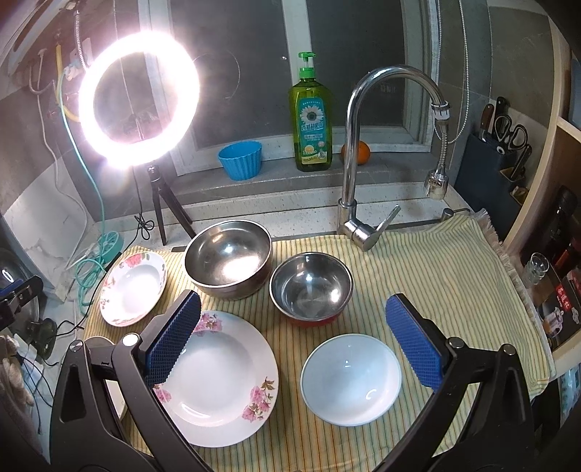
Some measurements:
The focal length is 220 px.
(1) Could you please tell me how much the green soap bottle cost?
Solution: I'm sorry, but the photo can't show what the bottle cost.
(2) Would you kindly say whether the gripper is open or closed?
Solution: It is open.
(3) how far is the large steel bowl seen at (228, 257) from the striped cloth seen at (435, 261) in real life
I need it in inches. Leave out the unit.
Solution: 15
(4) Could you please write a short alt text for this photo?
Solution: A gripper reaches toward bowls and floral plates on a striped cloth, beside a tall faucet and a glowing ring light.
